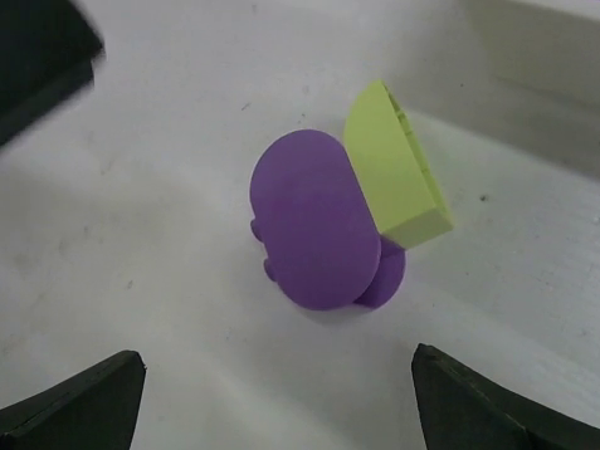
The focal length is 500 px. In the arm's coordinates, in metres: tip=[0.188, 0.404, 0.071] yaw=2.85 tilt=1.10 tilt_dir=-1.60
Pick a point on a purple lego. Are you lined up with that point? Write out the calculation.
Purple lego: at (316, 236)
Going straight down, the gripper lands at: (336, 361)
Offset right in the picture ≈ 0.009 m (measured parallel to the ground, though from here the point appears left of the landing spot)
Offset up in the picture ≈ 0.039 m
Picture right, in the arm's axes = (cos(yaw), sin(yaw)) = (cos(2.85), sin(2.85)) = (-0.958, 0.287)
Picture up, in the arm's axes = (-sin(yaw), cos(yaw)) = (-0.287, -0.958)
Move = offset right * picture right + offset up * picture up = 0.009 * (-0.958, 0.287) + 0.039 * (-0.287, -0.958) = (-0.020, -0.035) m
New position = tip + move = (0.188, 0.404) + (-0.020, -0.035) = (0.168, 0.369) m
Length of the move = sqrt((-0.020)^2 + (-0.035)^2) = 0.040 m
Lined up (within 0.02 m)? 0.040 >= 0.02, so no
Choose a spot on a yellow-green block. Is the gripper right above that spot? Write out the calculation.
Yellow-green block: at (399, 170)
Going straight down, the gripper lands at: (336, 361)
Offset right in the picture ≈ 0.037 m
Offset up in the picture ≈ 0.056 m
Picture right, in the arm's axes = (cos(yaw), sin(yaw)) = (cos(2.85), sin(2.85)) = (-0.958, 0.287)
Picture up, in the arm's axes = (-sin(yaw), cos(yaw)) = (-0.287, -0.958)
Move = offset right * picture right + offset up * picture up = 0.037 * (-0.958, 0.287) + 0.056 * (-0.287, -0.958) = (-0.052, -0.043) m
New position = tip + move = (0.188, 0.404) + (-0.052, -0.043) = (0.136, 0.361) m
Length of the move = sqrt((-0.052)^2 + (-0.043)^2) = 0.067 m
Lined up (within 0.02 m)? 0.067 >= 0.02, so no
